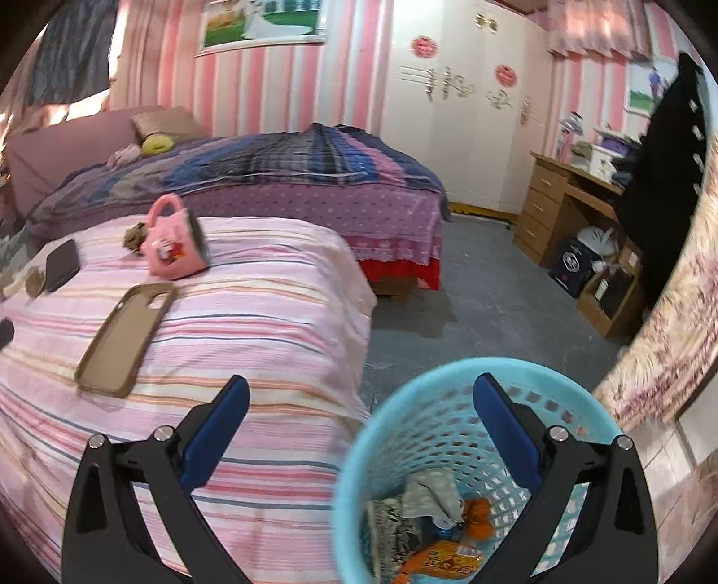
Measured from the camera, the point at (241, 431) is 15.2 cm away.
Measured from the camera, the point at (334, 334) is 27.5 cm away.
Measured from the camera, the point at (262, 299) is 25.5 cm away.
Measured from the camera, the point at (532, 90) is 159.9 cm away.
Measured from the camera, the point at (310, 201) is 80.0 cm away.
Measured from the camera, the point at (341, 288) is 39.2 cm away.
